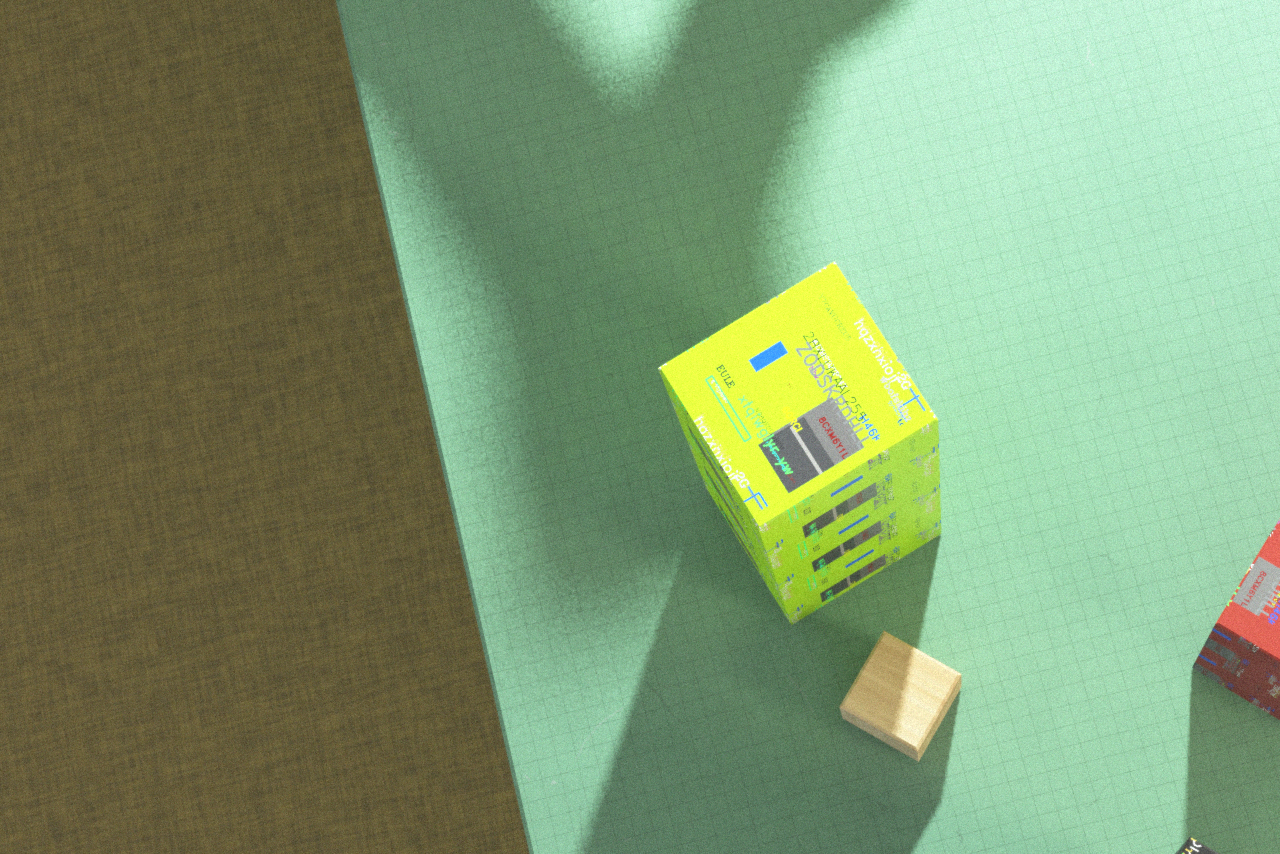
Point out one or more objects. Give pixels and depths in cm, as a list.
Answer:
- cube [901,696]: 108.7 cm

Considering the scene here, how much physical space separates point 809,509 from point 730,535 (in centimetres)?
18.7

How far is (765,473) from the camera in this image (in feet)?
3.119

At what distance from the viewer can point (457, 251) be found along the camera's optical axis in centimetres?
119.1

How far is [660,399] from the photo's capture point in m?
1.165

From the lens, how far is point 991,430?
1146mm

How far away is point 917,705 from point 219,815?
0.820 m

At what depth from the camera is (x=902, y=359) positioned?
1.157 m

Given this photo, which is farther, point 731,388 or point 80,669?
point 80,669

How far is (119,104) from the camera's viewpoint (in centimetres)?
192.4

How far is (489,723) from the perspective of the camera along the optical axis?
1788 mm

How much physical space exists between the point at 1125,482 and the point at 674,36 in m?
0.279

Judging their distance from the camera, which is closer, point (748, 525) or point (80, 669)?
point (748, 525)

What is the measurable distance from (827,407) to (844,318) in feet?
0.108

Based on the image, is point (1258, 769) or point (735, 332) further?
point (1258, 769)

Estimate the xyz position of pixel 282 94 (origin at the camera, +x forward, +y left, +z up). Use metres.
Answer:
(1.912, 0.250, 0.233)

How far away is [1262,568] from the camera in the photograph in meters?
1.013

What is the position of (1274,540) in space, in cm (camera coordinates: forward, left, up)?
(101.5, -23.6, -4.2)
